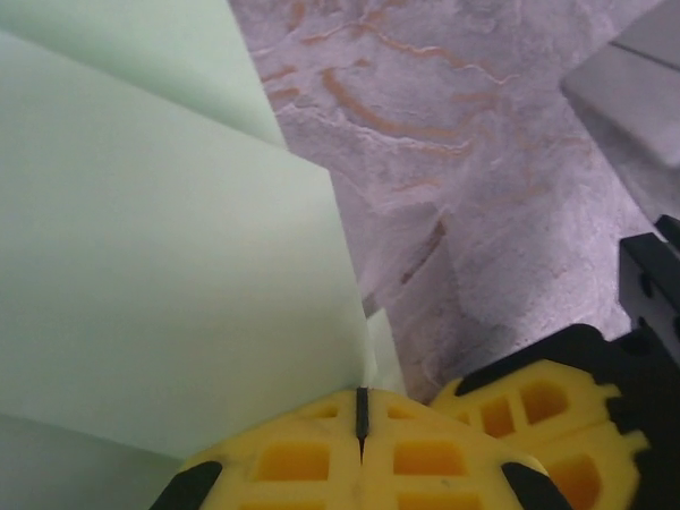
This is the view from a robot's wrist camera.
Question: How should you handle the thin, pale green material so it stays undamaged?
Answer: Grip it gently without creasing it.

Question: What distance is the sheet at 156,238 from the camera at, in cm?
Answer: Approximately 6.3 cm

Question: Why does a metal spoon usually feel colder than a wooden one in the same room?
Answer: Metal conducts heat away from your hand faster than wood does, so it feels colder even at the same temperature.

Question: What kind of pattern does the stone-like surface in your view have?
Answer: It has a mottled, marbled pattern with irregular brownish-orange and whitish veins.

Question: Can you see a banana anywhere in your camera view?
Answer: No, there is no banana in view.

